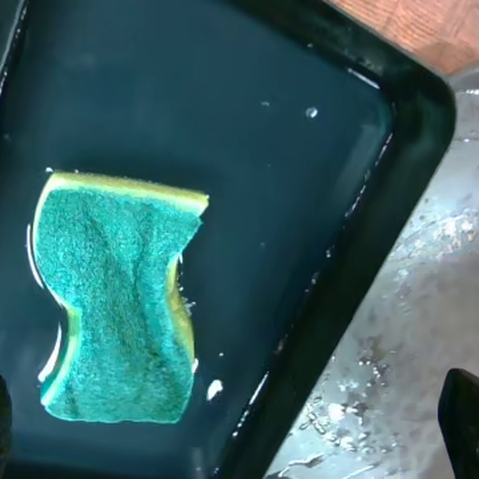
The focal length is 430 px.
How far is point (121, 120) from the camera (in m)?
0.187
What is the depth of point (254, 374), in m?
0.248
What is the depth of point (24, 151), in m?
0.182
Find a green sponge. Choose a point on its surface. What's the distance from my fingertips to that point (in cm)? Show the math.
Where the fingertips would meet: pixel (221, 393), depth ≈ 9.5 cm
Green sponge: pixel (116, 224), depth ≈ 17.4 cm
Forward = object depth - fingertip depth = 17.4 - 9.5 = 7.9 cm
Right of the fingertips ≈ -4.3 cm
Down from the fingertips ≈ -4.0 cm
Straight-line distance = √(forward² + right² + down²) = √(7.9² + (-4.3)² + (-4.0)²) = 9.8 cm
